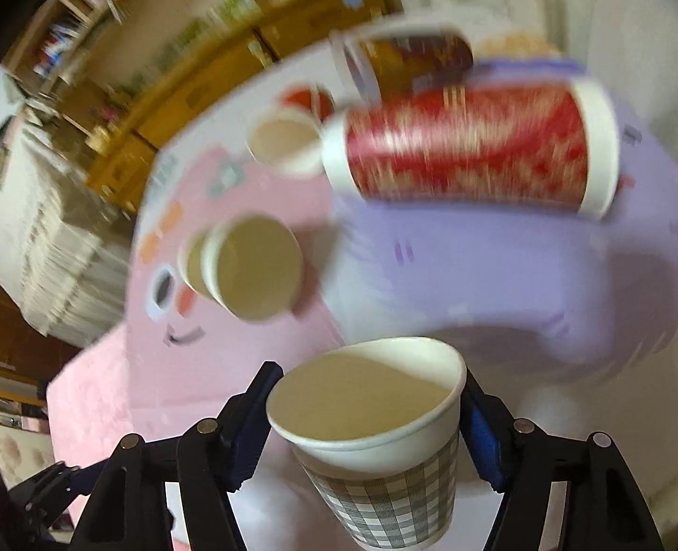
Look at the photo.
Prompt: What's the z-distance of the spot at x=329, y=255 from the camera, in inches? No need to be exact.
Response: I'd estimate 9 inches.

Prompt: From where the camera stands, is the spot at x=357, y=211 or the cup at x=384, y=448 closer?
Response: Going with the cup at x=384, y=448.

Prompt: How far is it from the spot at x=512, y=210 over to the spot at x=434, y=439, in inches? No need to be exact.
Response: I'd say 7 inches.

